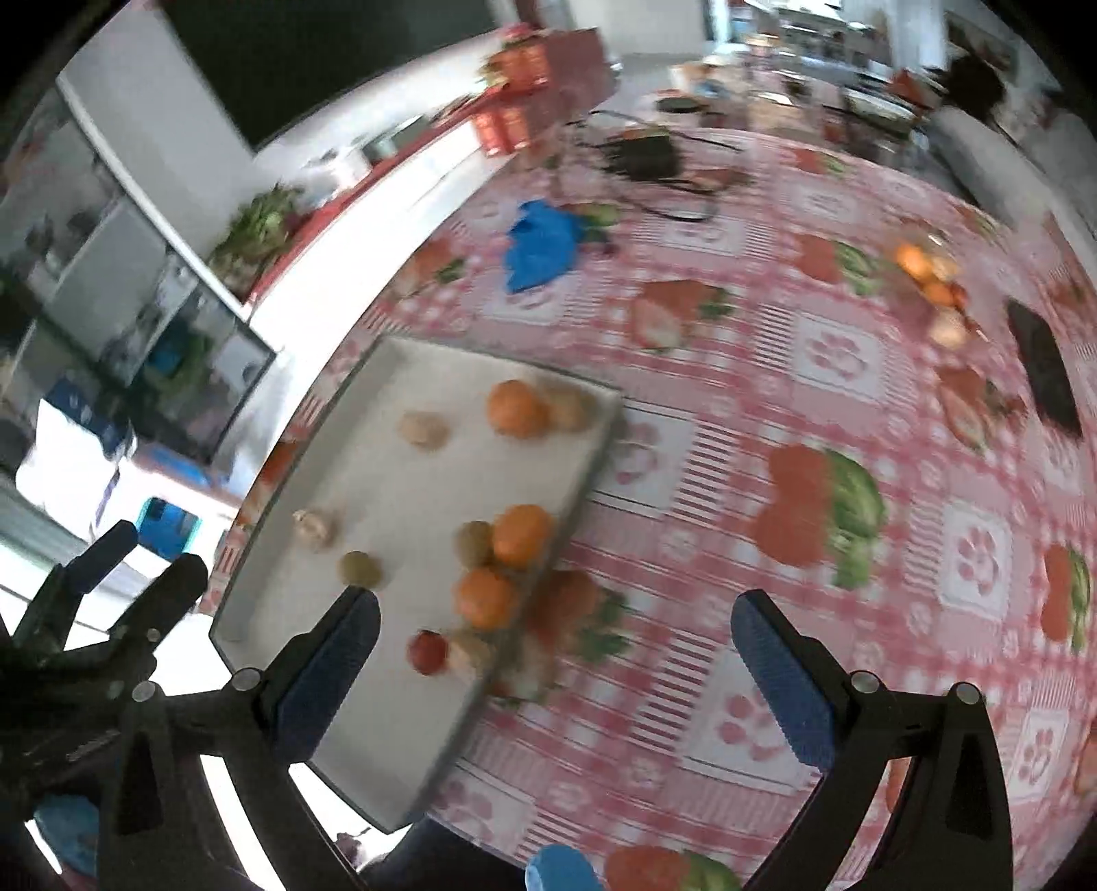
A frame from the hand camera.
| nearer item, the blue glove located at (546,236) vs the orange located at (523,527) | the orange |
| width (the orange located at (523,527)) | 1.2 inches |
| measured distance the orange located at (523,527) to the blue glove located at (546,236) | 11.2 inches |
